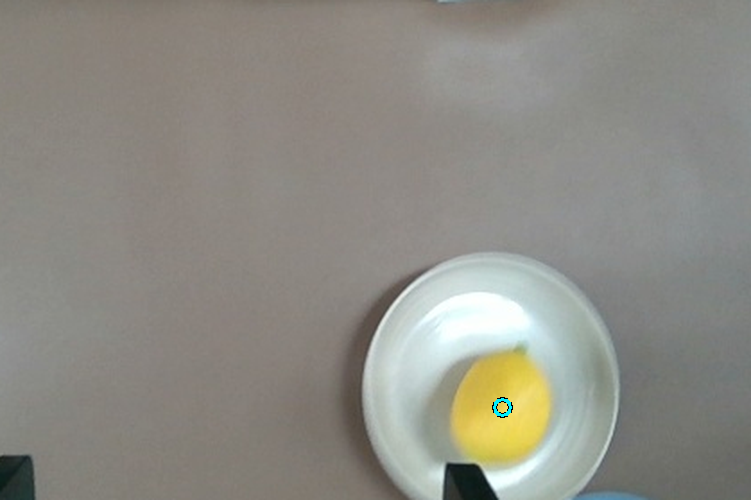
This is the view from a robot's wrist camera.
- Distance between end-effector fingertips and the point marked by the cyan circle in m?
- That's about 0.360 m.
